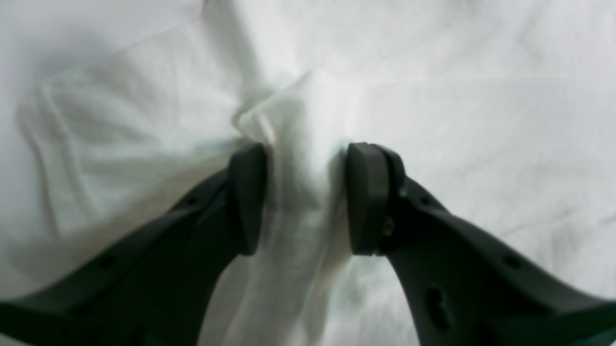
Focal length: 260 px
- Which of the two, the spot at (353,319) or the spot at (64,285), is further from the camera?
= spot at (353,319)
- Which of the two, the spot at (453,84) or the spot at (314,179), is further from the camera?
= spot at (453,84)
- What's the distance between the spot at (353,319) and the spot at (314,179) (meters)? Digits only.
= 0.064
